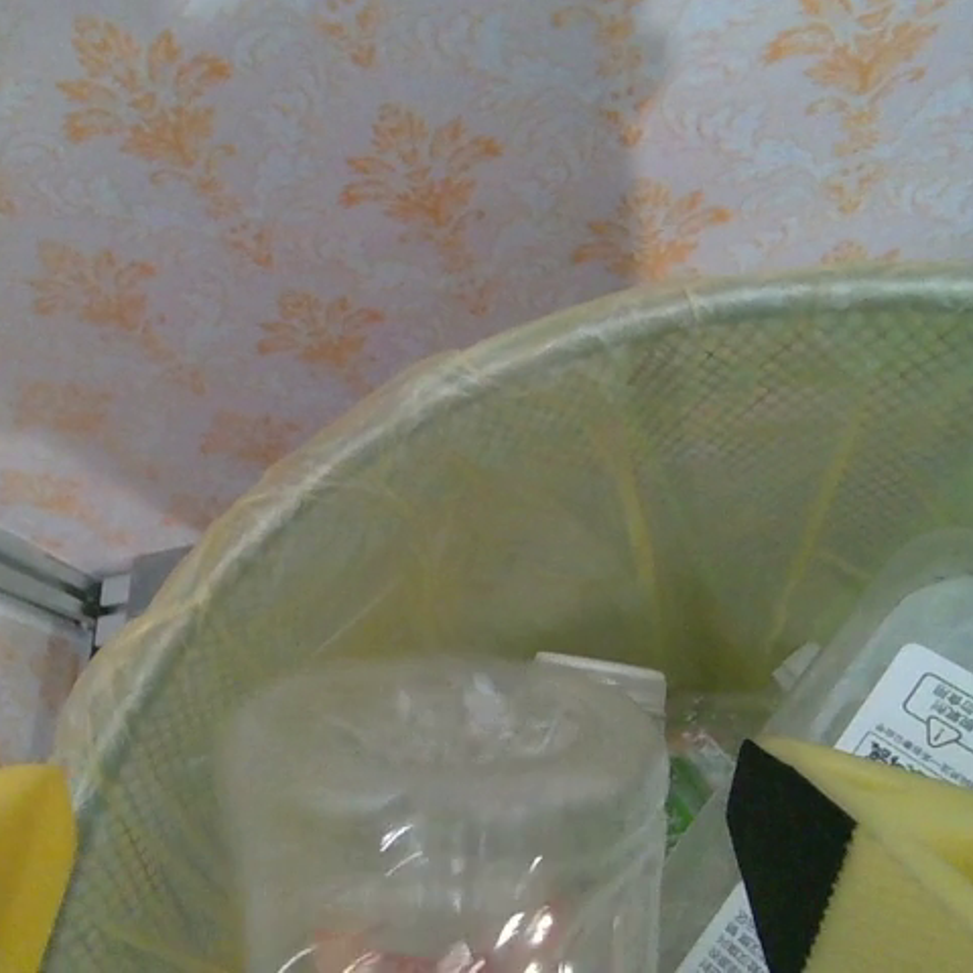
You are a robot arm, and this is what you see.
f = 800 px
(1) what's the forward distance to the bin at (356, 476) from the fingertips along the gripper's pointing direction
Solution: 73 millimetres along the approach axis.
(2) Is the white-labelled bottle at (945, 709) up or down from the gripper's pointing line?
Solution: It's down in the gripper's frame.
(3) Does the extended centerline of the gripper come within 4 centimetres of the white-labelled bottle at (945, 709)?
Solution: no
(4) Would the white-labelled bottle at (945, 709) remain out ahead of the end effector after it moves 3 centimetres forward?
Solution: yes
